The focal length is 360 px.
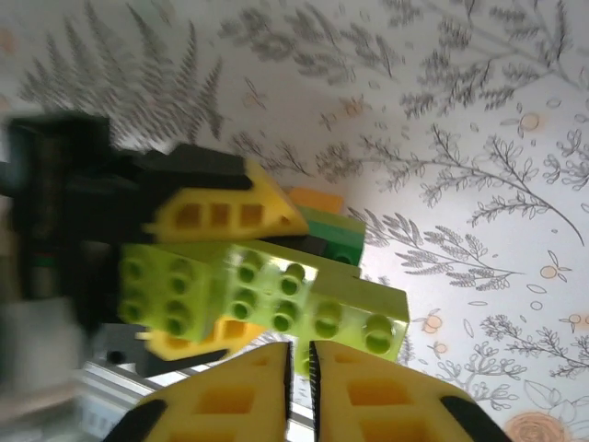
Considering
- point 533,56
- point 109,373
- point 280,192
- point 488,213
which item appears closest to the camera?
point 280,192

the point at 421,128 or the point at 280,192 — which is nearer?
the point at 280,192

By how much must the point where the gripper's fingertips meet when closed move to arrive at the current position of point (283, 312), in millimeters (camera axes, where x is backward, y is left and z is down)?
(-38, 6, -2)

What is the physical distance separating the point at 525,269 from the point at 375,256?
0.291ft

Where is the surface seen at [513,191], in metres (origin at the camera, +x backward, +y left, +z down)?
(-0.205, -0.124, -0.017)

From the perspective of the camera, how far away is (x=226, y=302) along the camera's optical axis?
0.137m

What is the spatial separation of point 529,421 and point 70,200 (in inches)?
11.73

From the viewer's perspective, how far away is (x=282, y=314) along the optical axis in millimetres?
131

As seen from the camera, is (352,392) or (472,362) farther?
(472,362)

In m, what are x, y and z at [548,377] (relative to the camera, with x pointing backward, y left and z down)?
(-0.230, -0.162, 0.101)

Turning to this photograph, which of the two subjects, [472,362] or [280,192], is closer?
[280,192]

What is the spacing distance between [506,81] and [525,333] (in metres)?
0.154

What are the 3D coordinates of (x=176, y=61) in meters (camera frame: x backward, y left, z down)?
(-0.226, 0.077, -0.101)

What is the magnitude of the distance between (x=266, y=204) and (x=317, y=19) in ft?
0.420

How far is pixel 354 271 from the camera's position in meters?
0.134

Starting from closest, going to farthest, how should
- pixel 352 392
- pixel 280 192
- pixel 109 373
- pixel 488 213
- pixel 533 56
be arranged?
pixel 352 392 < pixel 280 192 < pixel 533 56 < pixel 488 213 < pixel 109 373

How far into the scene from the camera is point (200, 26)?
0.217m

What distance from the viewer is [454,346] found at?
0.238 metres

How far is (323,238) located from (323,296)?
0.140ft

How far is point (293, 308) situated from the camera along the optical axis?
0.133 meters

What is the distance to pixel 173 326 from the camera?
0.401ft

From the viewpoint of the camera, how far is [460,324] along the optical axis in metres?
0.233

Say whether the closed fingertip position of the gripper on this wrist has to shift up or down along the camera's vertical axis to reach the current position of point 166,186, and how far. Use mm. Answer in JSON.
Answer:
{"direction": "up", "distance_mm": 47}

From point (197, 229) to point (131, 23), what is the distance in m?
0.176

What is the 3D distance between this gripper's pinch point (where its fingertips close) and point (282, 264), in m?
0.043

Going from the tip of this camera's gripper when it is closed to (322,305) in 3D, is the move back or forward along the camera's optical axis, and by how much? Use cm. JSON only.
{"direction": "forward", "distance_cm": 2.1}

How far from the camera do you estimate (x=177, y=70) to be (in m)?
0.227
